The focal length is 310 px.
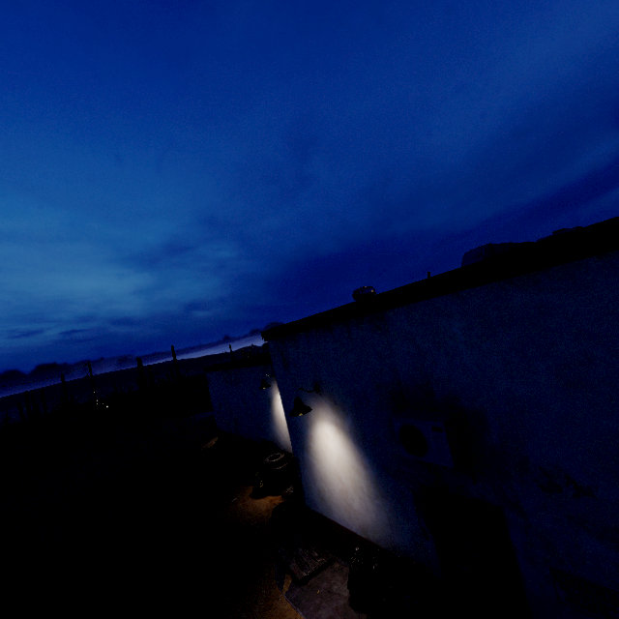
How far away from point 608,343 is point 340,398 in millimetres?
3899

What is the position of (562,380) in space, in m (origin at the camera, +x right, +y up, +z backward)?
(2.47, -0.69, -3.02)

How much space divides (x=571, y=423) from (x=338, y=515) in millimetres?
4981

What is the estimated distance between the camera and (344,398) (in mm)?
5660

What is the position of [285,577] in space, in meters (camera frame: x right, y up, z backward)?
(-0.49, -5.50, -6.34)

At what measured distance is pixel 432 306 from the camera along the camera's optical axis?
13.1 feet

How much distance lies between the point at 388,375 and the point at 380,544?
10.5ft

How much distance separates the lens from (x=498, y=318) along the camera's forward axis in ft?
11.1

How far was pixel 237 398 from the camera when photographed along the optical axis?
1412 centimetres

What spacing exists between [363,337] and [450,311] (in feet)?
5.14

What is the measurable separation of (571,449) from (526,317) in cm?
134

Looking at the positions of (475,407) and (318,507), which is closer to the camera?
(475,407)

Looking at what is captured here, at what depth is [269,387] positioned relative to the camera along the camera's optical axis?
11.5 metres

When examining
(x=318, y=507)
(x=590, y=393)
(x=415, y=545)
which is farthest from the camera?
(x=318, y=507)

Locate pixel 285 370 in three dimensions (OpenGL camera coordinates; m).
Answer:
(-0.55, -1.43, -7.18)

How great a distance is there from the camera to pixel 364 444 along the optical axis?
542 cm

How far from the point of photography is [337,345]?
18.4 ft

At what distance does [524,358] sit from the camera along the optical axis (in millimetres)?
3252

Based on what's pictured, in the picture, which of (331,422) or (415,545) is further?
(331,422)

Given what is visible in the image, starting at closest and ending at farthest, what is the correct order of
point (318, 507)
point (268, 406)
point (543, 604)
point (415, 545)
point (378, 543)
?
point (543, 604) < point (415, 545) < point (378, 543) < point (318, 507) < point (268, 406)

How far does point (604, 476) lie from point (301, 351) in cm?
474

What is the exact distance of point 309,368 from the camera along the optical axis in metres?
6.43

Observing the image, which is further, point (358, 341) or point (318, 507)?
point (318, 507)
